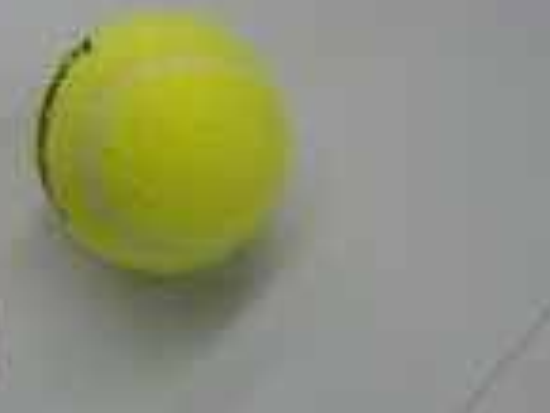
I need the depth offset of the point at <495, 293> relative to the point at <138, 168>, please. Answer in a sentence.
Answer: The depth of the point at <495, 293> exceeds that of the point at <138, 168> by 0.06 meters.
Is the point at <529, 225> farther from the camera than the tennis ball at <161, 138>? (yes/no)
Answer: yes
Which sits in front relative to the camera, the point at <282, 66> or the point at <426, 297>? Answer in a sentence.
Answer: Between the point at <426, 297> and the point at <282, 66>, the nearer to the camera turns out to be the point at <426, 297>.
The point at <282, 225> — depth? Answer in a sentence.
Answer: Relative to the camera, the point at <282, 225> sits at a depth of 0.25 meters.
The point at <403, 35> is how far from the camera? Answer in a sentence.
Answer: From where the picture was taken, the point at <403, 35> is about 0.31 meters away.
